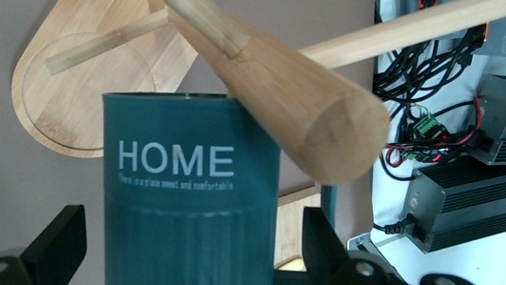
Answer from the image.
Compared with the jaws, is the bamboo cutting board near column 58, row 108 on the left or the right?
Measured against the claw, the bamboo cutting board near column 58, row 108 lies left.

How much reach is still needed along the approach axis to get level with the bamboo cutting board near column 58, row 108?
The axial distance from the jaws to the bamboo cutting board near column 58, row 108 is 18.6 cm.

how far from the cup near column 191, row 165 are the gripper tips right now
The straight-line distance between the gripper tips and the cup near column 191, row 165 is 5.1 cm.

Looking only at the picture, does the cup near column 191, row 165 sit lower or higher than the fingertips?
The cup near column 191, row 165 is higher in the picture.

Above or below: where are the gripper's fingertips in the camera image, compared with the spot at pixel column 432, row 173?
The gripper's fingertips appear below the spot at pixel column 432, row 173 in the camera image.

